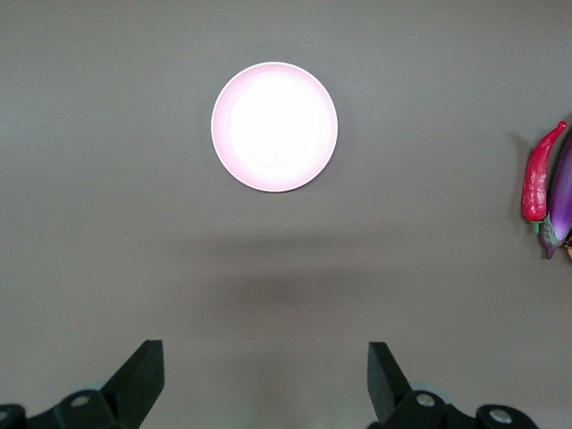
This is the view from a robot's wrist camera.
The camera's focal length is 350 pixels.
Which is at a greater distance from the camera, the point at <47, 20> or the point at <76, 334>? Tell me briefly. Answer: The point at <76, 334> is the farther one.
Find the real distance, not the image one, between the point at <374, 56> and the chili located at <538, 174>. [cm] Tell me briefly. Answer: About 32 cm apart.
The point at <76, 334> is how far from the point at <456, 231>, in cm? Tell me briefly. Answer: Around 71 cm.
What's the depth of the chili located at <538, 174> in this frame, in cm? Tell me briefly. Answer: Maybe 54 cm.
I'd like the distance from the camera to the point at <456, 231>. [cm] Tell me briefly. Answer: Looks like 59 cm.
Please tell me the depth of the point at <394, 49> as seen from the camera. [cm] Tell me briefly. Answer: Depth: 54 cm.
